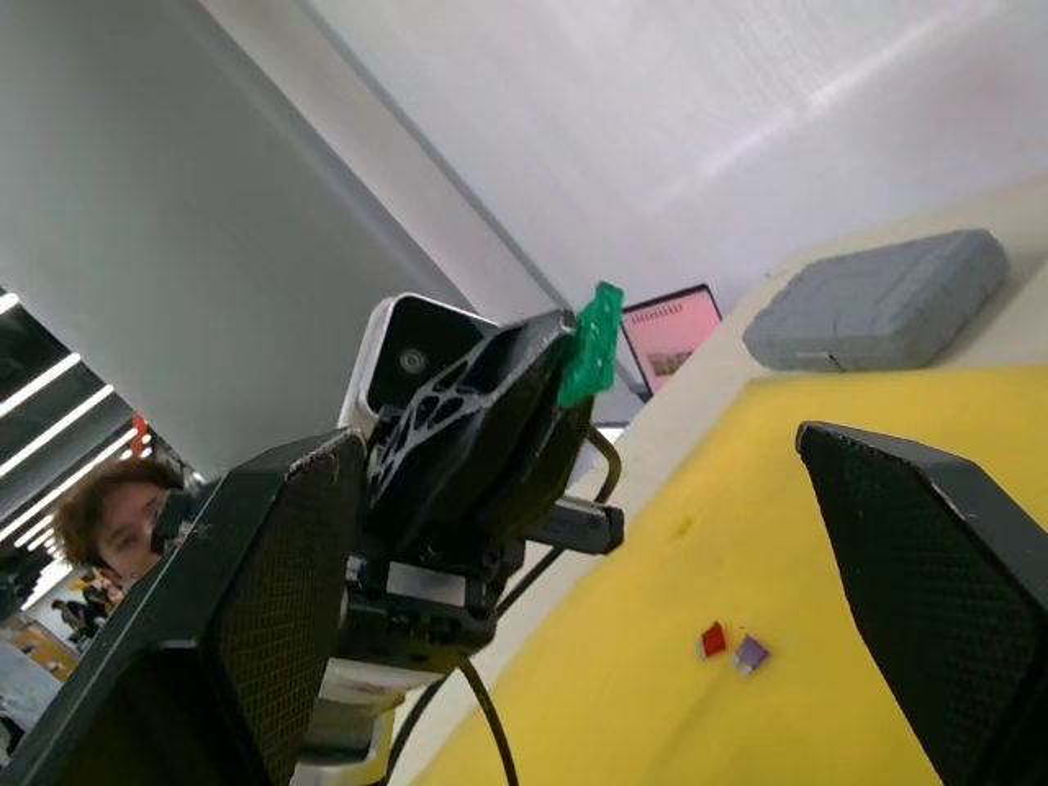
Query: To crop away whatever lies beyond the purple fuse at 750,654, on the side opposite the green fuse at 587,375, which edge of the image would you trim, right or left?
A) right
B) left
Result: A
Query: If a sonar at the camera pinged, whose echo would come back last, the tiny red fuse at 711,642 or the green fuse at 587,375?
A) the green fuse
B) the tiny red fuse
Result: B
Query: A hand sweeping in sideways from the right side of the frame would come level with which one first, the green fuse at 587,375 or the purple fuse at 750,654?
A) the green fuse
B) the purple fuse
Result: B
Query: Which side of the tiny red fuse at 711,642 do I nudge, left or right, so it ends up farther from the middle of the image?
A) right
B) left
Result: B
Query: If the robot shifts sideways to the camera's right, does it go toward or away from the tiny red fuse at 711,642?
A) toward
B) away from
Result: A
